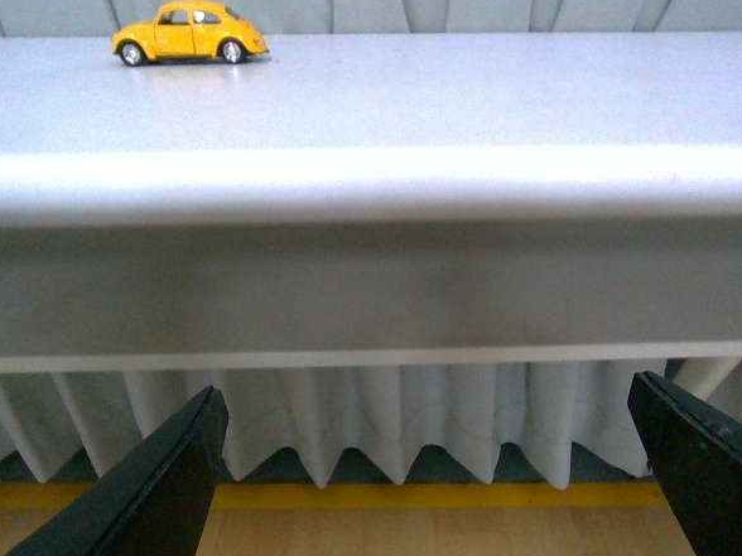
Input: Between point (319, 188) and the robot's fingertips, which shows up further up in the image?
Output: point (319, 188)
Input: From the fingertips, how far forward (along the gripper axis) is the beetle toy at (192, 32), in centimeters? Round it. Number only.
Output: 34
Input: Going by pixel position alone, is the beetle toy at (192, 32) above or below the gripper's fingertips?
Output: above
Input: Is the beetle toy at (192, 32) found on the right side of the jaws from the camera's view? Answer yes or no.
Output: no
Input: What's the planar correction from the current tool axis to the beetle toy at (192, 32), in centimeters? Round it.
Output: left 14 / up 4
